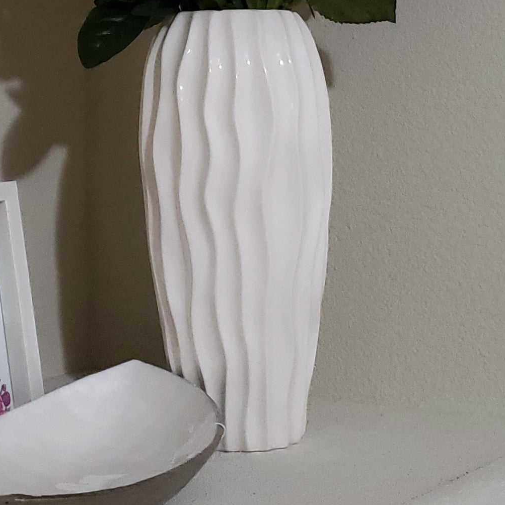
Prompt: Give the true size of the white ceramic vase near (238, 211) along its longest axis. I need it in centimetres. Digits only.
Response: 30.1

Prompt: Can the hand, opened 5 cm, get around the white ceramic vase near (238, 211)?
Response: nope

